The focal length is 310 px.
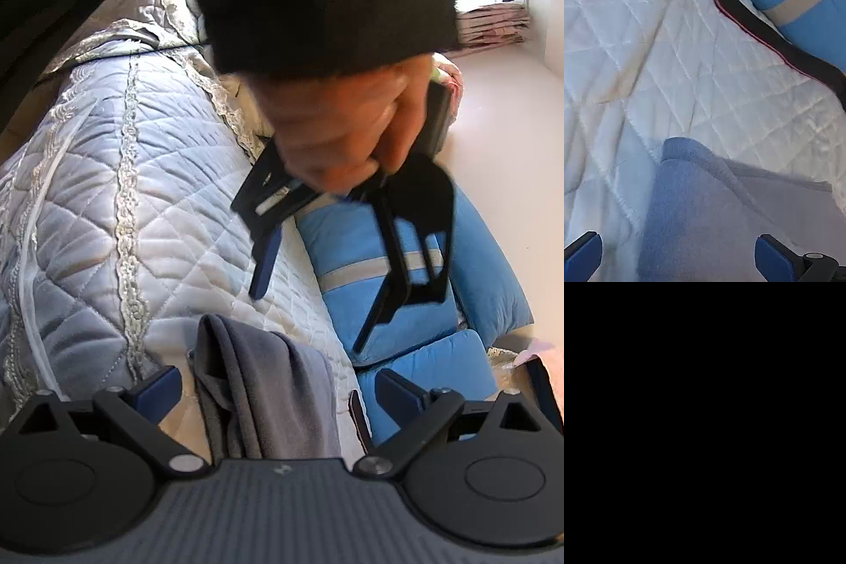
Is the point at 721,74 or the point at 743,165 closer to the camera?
the point at 743,165

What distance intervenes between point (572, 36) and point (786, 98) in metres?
0.34

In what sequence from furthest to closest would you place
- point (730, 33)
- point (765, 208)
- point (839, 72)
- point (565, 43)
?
point (839, 72), point (730, 33), point (765, 208), point (565, 43)

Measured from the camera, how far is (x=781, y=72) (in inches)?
19.22

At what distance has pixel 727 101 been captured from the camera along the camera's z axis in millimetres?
337

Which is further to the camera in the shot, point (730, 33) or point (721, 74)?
point (730, 33)

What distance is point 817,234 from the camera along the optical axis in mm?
328

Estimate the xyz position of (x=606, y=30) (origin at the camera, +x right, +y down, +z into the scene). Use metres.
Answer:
(-0.075, -0.088, 0.227)

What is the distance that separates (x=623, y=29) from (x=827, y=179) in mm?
379

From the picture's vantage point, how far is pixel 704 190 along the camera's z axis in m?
0.20

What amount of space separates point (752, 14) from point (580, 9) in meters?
0.31

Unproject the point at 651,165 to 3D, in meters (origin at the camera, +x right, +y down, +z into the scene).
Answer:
(-0.039, 0.017, 0.224)

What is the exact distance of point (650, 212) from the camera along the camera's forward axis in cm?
19.7

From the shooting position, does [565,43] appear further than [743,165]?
No

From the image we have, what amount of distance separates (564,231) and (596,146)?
6.0 centimetres

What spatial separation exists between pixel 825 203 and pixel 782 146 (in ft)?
0.30

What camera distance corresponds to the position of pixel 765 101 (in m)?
0.41

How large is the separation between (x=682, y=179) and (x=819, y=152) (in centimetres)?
34.0

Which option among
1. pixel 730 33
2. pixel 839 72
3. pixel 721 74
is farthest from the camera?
pixel 839 72

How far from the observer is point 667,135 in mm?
248

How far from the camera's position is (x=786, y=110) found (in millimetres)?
452

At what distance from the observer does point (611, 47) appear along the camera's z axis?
0.737ft

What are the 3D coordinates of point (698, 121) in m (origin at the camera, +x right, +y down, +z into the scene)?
(-0.006, -0.017, 0.285)
